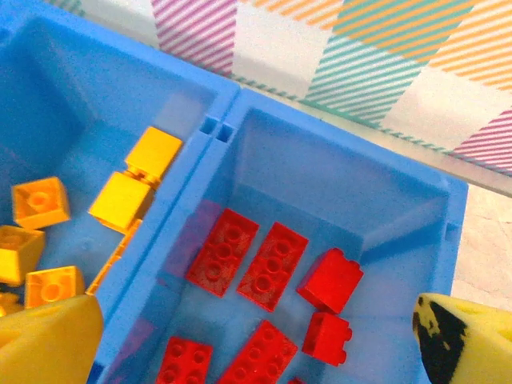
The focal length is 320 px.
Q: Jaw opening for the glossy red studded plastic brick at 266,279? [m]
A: around 0.032 m
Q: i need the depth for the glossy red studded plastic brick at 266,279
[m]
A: around 0.241 m
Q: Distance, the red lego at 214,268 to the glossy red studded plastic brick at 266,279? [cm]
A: around 4.1 cm
